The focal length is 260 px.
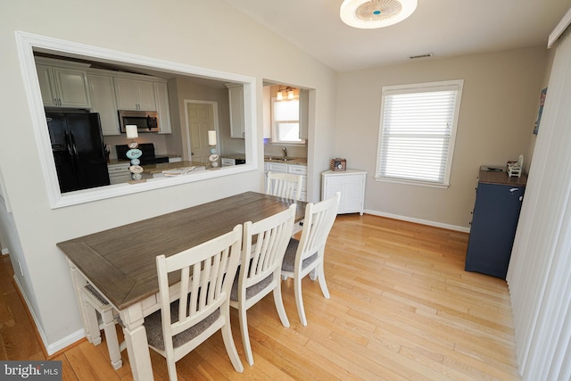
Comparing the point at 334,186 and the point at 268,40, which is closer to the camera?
the point at 268,40

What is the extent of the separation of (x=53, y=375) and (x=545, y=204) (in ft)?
10.7

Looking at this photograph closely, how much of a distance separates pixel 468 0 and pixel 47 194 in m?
3.48

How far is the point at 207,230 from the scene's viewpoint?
1874mm

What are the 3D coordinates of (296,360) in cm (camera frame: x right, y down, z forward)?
(7, 114, 172)

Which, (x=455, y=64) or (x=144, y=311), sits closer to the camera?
(x=144, y=311)

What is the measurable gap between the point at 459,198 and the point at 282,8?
3410 millimetres

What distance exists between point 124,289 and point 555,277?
2.14 meters

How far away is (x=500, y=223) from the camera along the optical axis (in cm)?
253

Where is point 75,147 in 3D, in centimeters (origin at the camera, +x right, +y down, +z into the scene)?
(-263, -54, 321)

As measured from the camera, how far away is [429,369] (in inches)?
65.2

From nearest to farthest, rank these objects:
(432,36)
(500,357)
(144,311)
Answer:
(144,311) → (500,357) → (432,36)

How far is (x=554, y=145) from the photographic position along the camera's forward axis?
5.39ft

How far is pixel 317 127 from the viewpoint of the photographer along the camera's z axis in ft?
13.4

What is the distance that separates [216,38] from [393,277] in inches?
117

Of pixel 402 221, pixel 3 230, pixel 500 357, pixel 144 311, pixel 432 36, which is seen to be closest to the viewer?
pixel 144 311

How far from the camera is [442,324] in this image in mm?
2043

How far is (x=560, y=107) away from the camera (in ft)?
5.34

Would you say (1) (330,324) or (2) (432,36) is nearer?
(1) (330,324)

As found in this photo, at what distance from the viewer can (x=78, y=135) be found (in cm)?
324

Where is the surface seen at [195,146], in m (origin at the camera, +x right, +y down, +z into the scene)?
(-1.96, -0.96, 5.62)

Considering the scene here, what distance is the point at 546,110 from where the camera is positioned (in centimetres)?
201

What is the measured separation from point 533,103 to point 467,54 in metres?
0.99
